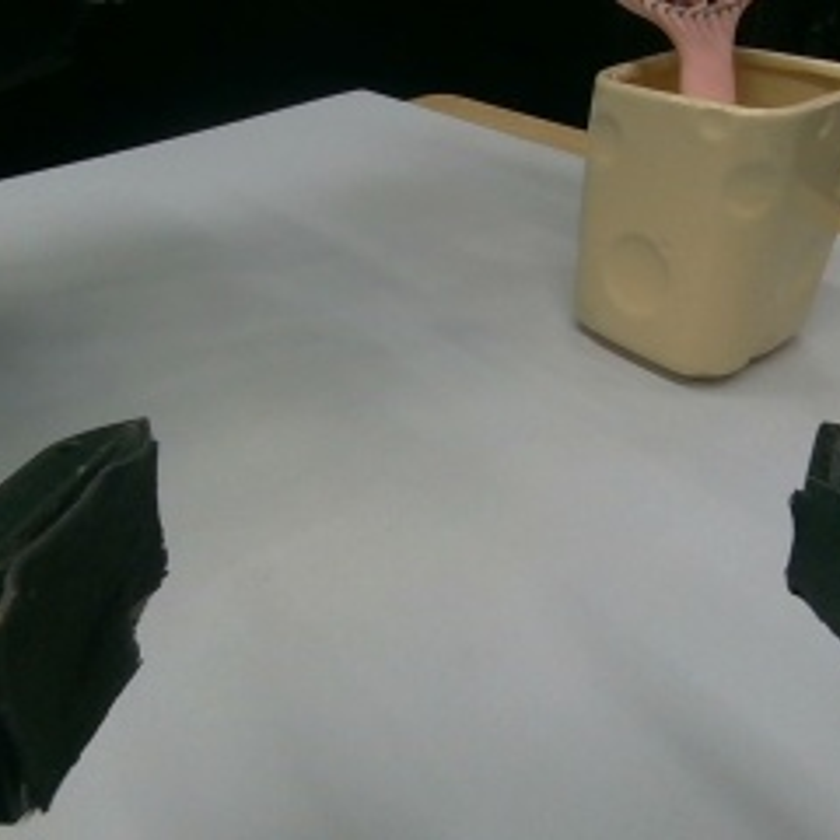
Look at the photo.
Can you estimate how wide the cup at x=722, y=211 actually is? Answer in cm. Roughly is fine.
Something like 10 centimeters.

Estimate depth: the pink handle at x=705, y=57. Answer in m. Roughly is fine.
Estimated at 0.29 meters.

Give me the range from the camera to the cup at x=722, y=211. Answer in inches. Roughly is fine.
The depth is 10 inches.

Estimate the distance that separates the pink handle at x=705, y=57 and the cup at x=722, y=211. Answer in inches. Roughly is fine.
~3 inches

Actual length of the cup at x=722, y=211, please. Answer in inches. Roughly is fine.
around 5 inches

